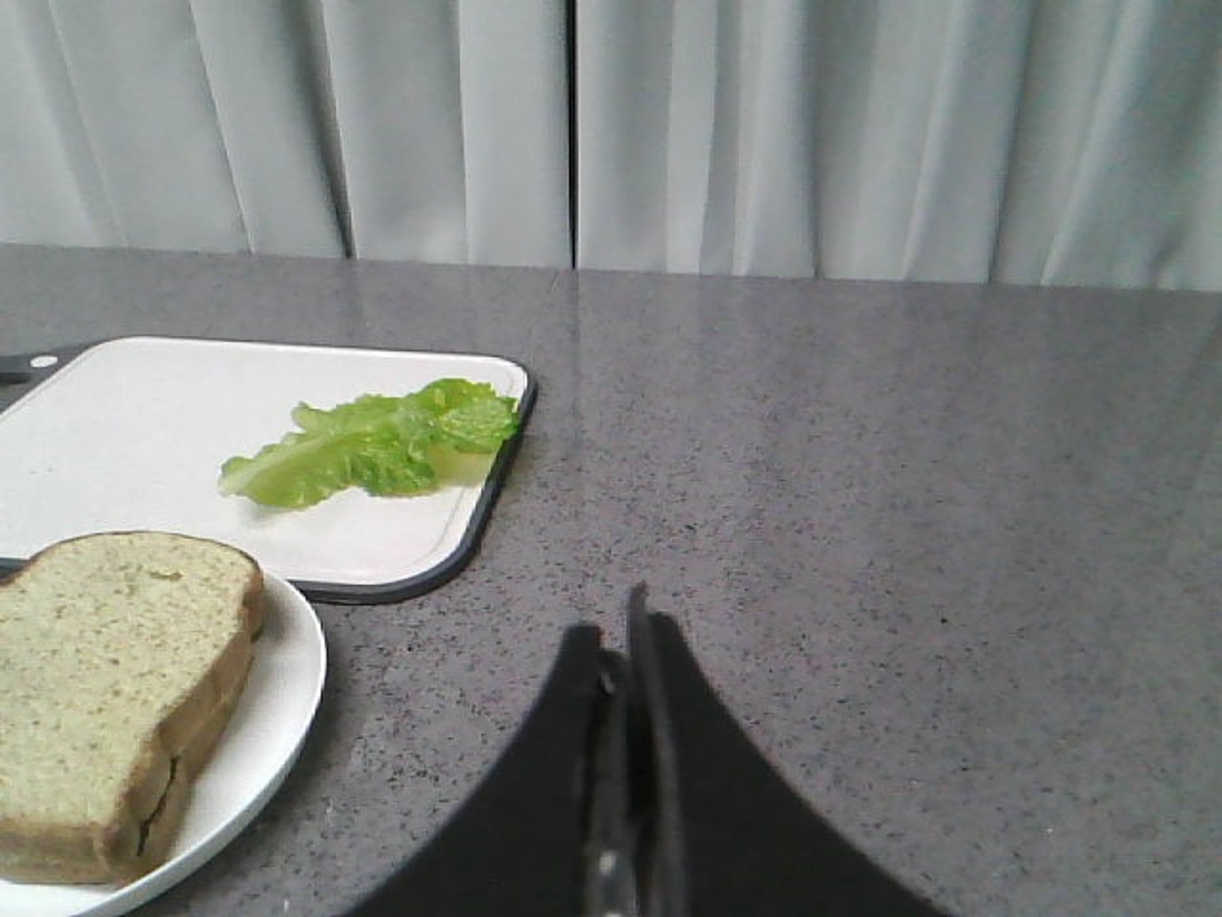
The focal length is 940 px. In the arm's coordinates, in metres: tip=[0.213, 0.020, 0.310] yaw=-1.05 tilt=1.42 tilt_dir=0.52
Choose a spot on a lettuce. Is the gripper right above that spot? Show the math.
Lettuce: at (384, 444)
Going straight down, the gripper lands: below the image
Offset right in the image ≈ -0.126 m
Offset up in the image ≈ 0.350 m
Image right, in the arm's axes = (cos(yaw), sin(yaw)) = (cos(-1.05), sin(-1.05)) = (0.498, -0.867)
Image up, in the arm's axes = (-sin(yaw), cos(yaw)) = (0.867, 0.498)
Move = offset right * image right + offset up * image up = -0.126 * (0.498, -0.867) + 0.350 * (0.867, 0.498) = (0.241, 0.284) m
Target = tip + move = (0.213, 0.020) + (0.241, 0.284) = (0.454, 0.304) m
Distance to move = sqrt(0.241^2 + 0.284^2) = 0.372 m
Lined up (within 0.02 m)? 0.372 >= 0.02, so no
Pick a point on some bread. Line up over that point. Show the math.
Bread: at (128, 629)
Going straight down, the gripper lands: below the image
Offset right in the image ≈ -0.188 m
Offset up in the image ≈ 0.191 m
Image right, in the arm's axes = (cos(yaw), sin(yaw)) = (cos(-1.05), sin(-1.05)) = (0.498, -0.867)
Image up, in the arm's axes = (-sin(yaw), cos(yaw)) = (0.867, 0.498)
Move = offset right * image right + offset up * image up = -0.188 * (0.498, -0.867) + 0.191 * (0.867, 0.498) = (0.072, 0.258) m
Target = tip + move = (0.213, 0.020) + (0.072, 0.258) = (0.285, 0.278) m
Distance to move = sqrt(0.072^2 + 0.258^2) = 0.268 m
Lined up before the move (within 0.02 m)? 0.268 >= 0.02, so no
